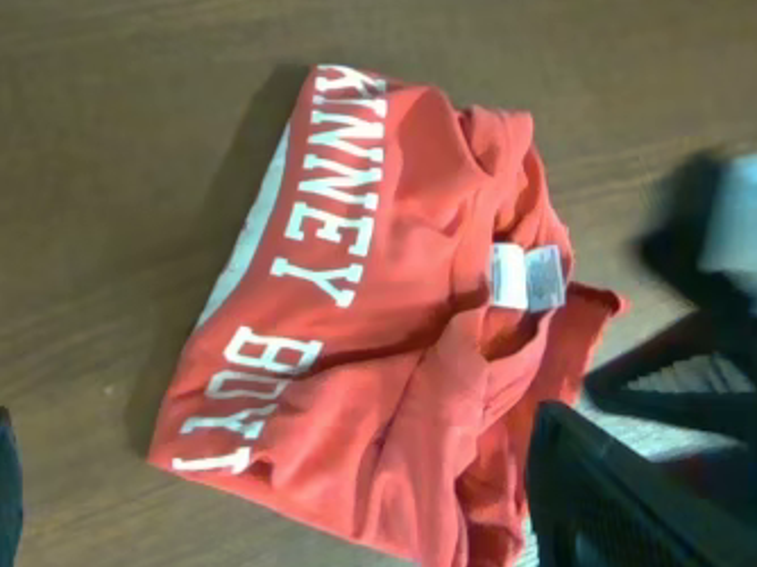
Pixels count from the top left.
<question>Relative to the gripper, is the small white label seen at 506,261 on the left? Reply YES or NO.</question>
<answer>NO</answer>
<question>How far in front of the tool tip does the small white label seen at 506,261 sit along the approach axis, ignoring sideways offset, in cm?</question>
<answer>26.3 cm</answer>
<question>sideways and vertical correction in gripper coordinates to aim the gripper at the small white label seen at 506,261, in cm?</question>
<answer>12.2 cm to the right, 13.8 cm down</answer>
